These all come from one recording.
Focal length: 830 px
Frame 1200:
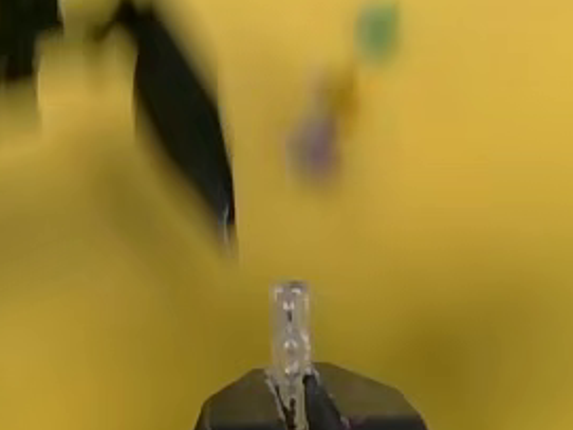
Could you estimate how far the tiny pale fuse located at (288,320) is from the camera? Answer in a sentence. From the viewpoint of this photo, the tiny pale fuse located at (288,320) is 10.8 cm away.
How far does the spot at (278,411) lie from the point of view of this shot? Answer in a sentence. The range from the camera to the spot at (278,411) is 7.9 cm.
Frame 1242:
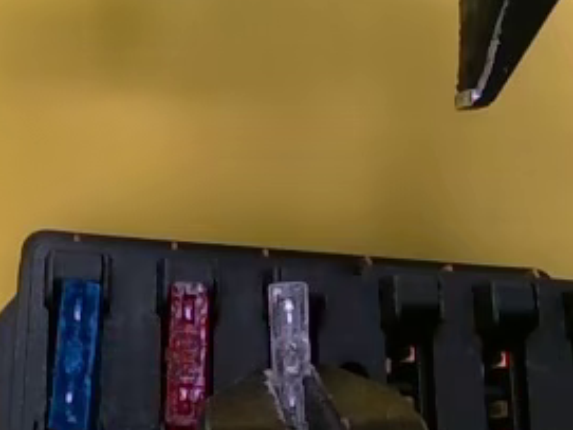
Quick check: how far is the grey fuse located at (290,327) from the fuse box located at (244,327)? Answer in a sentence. The actual distance between the grey fuse located at (290,327) and the fuse box located at (244,327) is close to 0.9 cm.
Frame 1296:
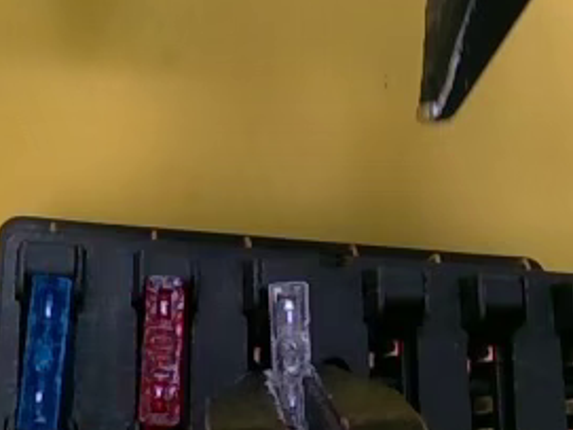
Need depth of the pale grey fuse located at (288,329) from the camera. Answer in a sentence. The camera is separated from the pale grey fuse located at (288,329) by 10.9 cm.
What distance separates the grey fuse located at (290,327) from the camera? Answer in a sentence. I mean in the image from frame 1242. The camera's distance to the grey fuse located at (290,327) comes out to 10.8 cm.
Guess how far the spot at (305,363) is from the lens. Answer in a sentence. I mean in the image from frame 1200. Along the camera's viewing axis, the spot at (305,363) is 9.5 cm out.
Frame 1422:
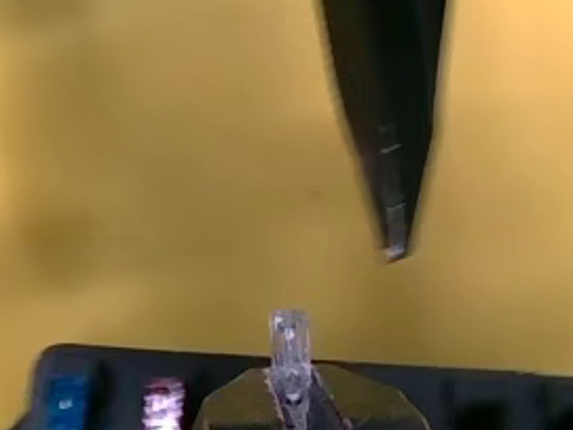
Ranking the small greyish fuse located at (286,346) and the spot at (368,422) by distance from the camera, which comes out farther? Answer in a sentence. Comparing how far the small greyish fuse located at (286,346) and the spot at (368,422) are from the camera, the farther is the small greyish fuse located at (286,346).
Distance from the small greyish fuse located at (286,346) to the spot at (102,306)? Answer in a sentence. Going straight from the spot at (102,306) to the small greyish fuse located at (286,346) covers 7.3 cm.
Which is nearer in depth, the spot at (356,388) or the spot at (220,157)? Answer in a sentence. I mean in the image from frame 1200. Measured from the camera, the closer of the spot at (356,388) and the spot at (220,157) is the spot at (356,388).
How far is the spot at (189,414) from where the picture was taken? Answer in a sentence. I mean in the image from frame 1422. From where the picture was taken, the spot at (189,414) is about 13.4 cm away.
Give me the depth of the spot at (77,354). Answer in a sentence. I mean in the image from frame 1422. Along the camera's viewing axis, the spot at (77,354) is 13.6 cm out.
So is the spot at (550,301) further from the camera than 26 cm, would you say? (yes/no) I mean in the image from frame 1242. No.
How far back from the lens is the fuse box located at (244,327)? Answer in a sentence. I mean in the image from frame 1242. The picture puts the fuse box located at (244,327) at a depth of 11.4 cm.
